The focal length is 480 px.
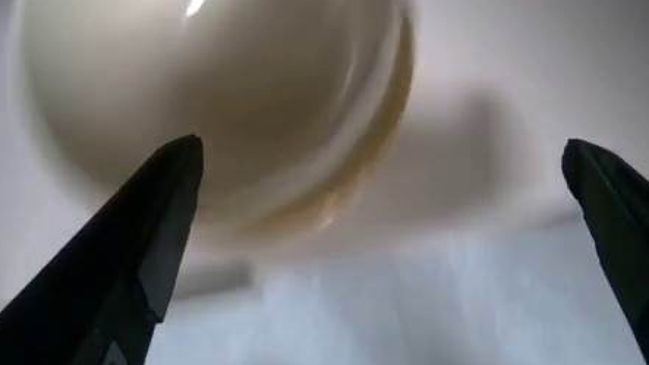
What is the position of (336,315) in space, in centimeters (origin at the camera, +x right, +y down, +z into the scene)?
(1.5, 16.9, 61.8)

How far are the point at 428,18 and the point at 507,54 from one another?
3.7 cm

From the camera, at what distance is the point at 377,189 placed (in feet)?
0.650

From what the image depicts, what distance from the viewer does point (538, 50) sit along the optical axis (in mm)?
181

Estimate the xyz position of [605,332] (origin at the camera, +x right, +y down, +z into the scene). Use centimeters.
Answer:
(30.3, 16.1, 50.5)

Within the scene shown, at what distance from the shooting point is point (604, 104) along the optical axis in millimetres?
170

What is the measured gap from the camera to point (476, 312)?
556mm

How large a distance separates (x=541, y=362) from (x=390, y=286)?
188 mm

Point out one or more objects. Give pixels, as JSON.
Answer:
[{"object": "bowl", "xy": [214, 54]}]

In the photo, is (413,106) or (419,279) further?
(419,279)

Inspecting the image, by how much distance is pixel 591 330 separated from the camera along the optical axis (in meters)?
0.511

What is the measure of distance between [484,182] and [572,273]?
1.354 feet

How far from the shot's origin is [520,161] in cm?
17.9

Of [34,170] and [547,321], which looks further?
[547,321]

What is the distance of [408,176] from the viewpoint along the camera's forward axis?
0.637 ft

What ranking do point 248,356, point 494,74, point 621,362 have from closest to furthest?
point 494,74
point 621,362
point 248,356

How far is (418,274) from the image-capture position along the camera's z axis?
58.2 cm

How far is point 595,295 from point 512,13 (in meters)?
0.437
